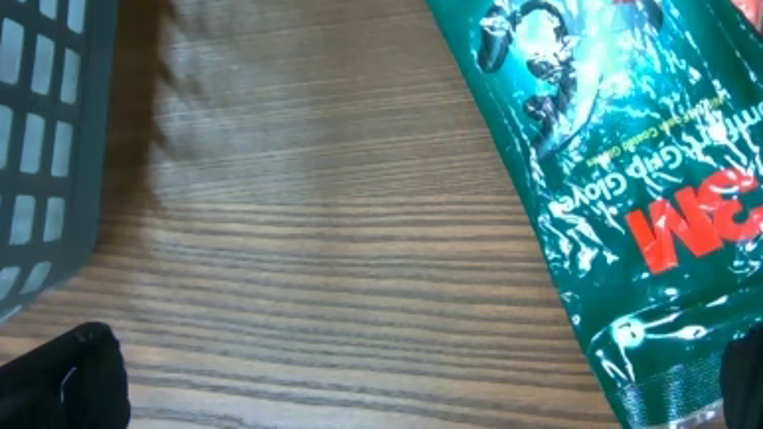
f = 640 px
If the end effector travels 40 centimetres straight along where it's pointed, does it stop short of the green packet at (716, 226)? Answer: No.
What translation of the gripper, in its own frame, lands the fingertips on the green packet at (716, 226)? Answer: Move 12.0 centimetres to the right, 8.4 centimetres down and 15.6 centimetres forward.
